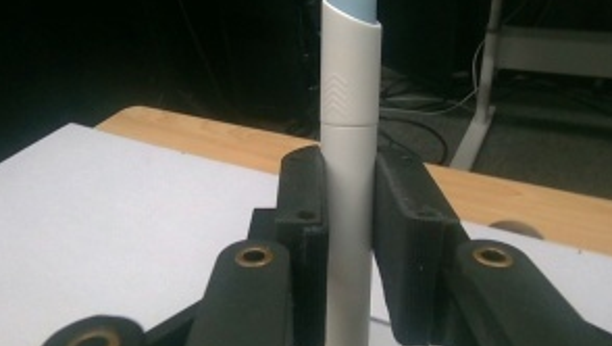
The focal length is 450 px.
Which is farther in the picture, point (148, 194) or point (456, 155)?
point (456, 155)

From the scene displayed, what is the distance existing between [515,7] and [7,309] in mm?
1732

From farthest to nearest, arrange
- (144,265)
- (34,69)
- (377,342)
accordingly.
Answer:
(34,69) > (144,265) > (377,342)

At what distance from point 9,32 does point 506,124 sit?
1.67m

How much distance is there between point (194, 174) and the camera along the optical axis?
18.83 inches

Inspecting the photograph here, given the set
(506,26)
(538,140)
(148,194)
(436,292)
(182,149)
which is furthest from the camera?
(538,140)

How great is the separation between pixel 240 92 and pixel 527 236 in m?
1.46

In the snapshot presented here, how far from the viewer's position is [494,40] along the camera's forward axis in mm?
1518

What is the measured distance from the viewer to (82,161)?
51.9 centimetres

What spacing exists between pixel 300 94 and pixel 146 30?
1.991 ft

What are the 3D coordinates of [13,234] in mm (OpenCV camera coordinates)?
(-275, 58, 422)

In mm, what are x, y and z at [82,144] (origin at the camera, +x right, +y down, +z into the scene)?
(-276, -35, 552)

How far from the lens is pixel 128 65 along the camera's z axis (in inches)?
51.68

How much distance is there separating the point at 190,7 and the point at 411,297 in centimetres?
151.6

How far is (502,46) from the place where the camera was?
61.22 inches

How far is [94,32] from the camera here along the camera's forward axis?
119.9 cm

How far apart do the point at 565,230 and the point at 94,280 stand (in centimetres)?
39.2

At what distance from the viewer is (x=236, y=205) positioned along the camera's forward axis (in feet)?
1.42

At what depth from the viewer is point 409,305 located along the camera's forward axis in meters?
0.08

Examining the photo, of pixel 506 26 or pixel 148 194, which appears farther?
pixel 506 26

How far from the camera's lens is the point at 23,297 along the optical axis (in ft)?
1.18

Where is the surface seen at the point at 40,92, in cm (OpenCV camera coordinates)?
(-65.3, -19.7, 109.2)

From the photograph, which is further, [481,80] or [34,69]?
[481,80]
